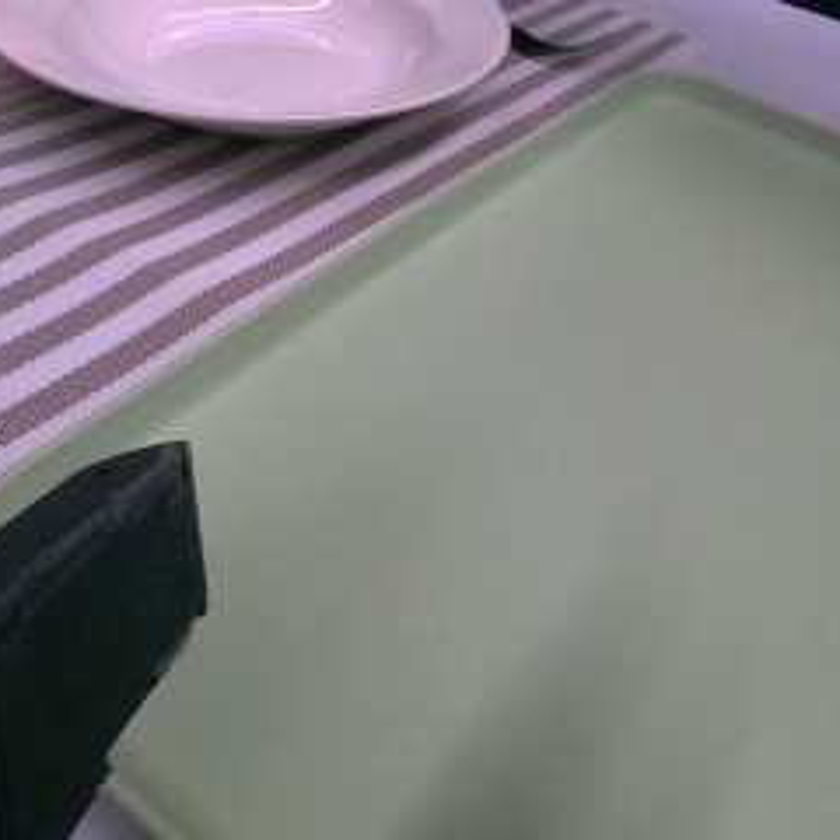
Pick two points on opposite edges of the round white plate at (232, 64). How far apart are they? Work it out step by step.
Actual size ≈ 16.6 cm
Edges: (22, 68), (491, 68)
Size in the image = 491 - 22 = 469 px
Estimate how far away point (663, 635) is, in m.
0.18
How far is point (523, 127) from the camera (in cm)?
34.6
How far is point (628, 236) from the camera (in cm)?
29.3
